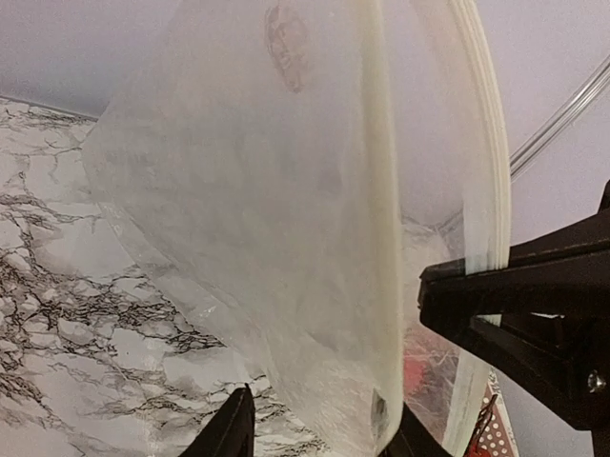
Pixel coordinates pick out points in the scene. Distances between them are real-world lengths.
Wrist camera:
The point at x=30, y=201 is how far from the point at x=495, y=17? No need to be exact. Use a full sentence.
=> Between the point at x=495, y=17 and the point at x=30, y=201, the distance is 0.73 meters.
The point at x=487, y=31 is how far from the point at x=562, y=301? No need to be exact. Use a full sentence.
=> Between the point at x=562, y=301 and the point at x=487, y=31, the distance is 0.55 meters.
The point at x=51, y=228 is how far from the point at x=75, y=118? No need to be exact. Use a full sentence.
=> Between the point at x=75, y=118 and the point at x=51, y=228, the distance is 0.22 meters.
